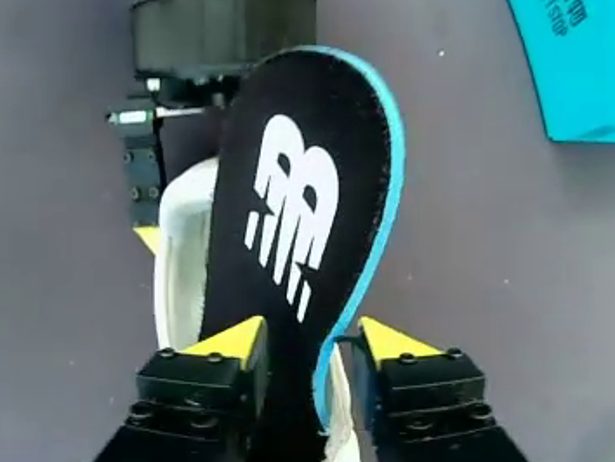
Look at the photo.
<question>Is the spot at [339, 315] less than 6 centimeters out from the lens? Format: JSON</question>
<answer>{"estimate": false}</answer>
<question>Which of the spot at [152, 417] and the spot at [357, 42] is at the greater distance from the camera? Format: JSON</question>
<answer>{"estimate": "spot at [357, 42]"}</answer>
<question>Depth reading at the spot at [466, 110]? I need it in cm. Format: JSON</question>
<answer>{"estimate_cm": 26.4}</answer>
